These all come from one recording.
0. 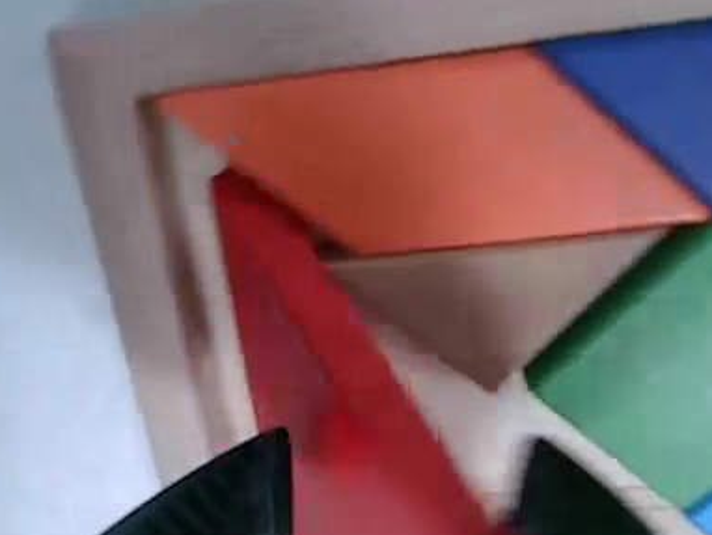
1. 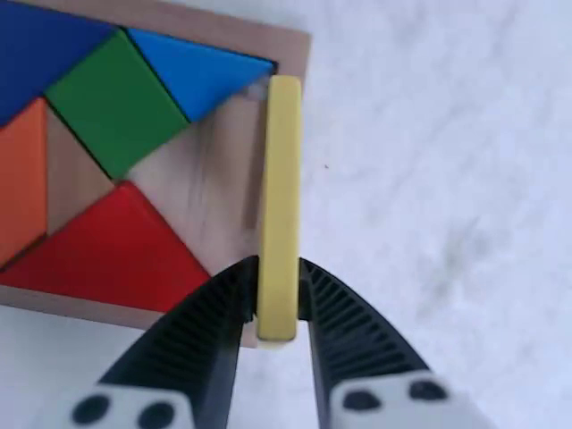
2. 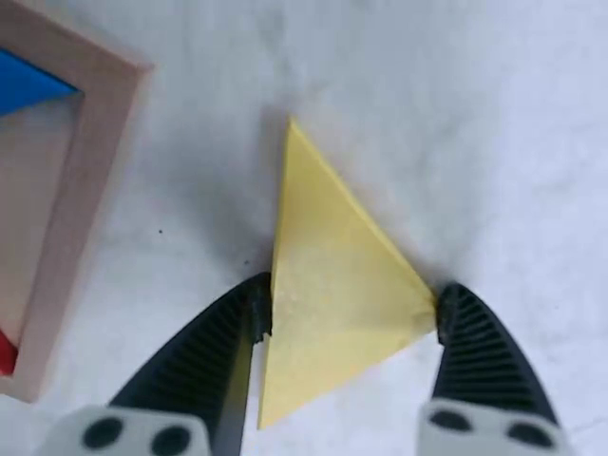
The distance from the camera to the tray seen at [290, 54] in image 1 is 0.145 m.
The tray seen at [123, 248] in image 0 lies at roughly 0.130 m from the camera.
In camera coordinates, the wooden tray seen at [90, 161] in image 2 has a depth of 0.109 m.
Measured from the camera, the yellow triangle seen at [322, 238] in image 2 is 0.116 m away.
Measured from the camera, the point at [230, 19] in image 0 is 0.117 m away.
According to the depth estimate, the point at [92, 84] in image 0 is 0.119 m from the camera.
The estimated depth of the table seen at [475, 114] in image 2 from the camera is 0.107 m.
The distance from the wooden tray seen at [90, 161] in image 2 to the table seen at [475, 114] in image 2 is 0.097 m.
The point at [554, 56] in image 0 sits 0.120 m from the camera.
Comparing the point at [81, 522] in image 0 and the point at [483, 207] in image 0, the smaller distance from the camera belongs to the point at [483, 207] in image 0.
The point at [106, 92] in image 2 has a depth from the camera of 0.102 m.
